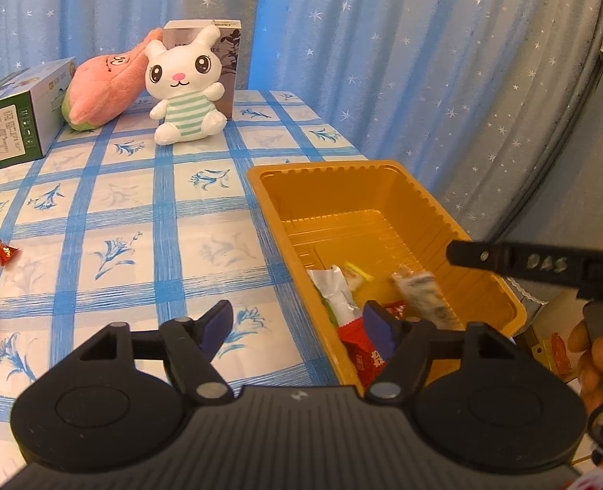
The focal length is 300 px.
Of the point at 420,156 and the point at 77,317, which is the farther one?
the point at 420,156

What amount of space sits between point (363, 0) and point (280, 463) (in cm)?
79.5

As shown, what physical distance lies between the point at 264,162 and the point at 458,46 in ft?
2.31

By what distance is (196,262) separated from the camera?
29.0cm

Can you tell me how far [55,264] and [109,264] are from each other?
0.233ft

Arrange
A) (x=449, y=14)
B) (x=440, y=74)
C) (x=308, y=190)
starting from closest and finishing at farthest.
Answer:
(x=308, y=190)
(x=449, y=14)
(x=440, y=74)

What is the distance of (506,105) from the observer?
775 mm

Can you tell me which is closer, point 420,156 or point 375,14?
point 375,14

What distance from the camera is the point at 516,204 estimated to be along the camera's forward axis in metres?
0.98

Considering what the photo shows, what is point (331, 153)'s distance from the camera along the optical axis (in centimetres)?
48.7

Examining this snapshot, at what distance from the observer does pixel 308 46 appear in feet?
2.04

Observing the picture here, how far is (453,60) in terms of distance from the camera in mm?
657

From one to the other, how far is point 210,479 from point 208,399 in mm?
23

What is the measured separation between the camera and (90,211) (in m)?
0.30

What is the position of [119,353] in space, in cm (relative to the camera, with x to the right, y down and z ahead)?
(-5.3, 3.2, 7.0)

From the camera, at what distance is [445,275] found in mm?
319

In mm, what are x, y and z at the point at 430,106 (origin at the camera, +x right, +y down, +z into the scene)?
(399, -422, 775)

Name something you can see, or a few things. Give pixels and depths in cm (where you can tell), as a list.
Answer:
- blue-checked tablecloth (109, 221): 29.6 cm
- white sachet (335, 292): 26.9 cm
- white plush rabbit (186, 86): 37.0 cm
- grey-and-white carton (228, 55): 41.8 cm
- pink plush (105, 90): 37.0 cm
- green-and-white box (18, 118)
